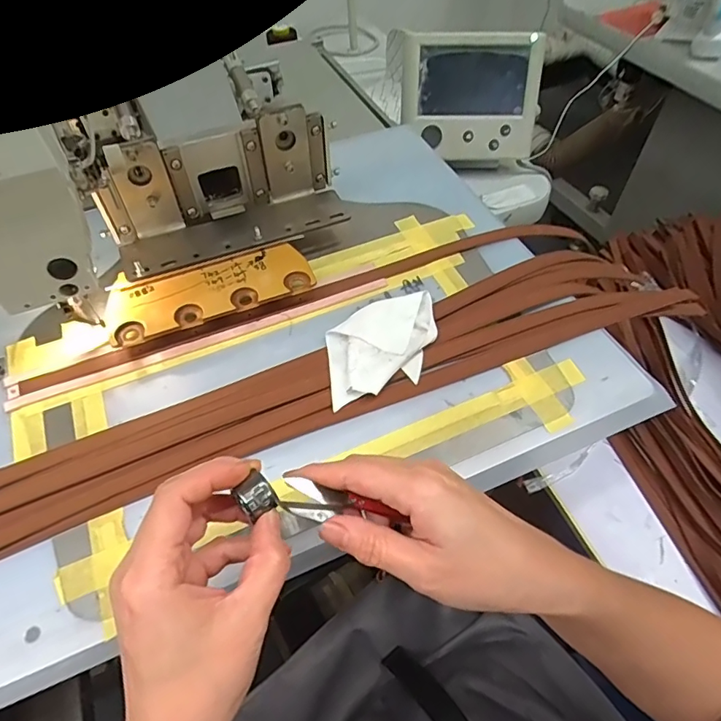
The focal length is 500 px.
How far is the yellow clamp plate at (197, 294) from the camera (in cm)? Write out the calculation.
Edges: (104, 322), (307, 260)
Real span ~ 19.2 cm
Span in the image = sqrt((307 - 104)**2 + (322 - 260)**2) = 212 px
Distance from the camera = focal length * real span / span in the image = 500 * 19.2 / 212 = 45.3 cm
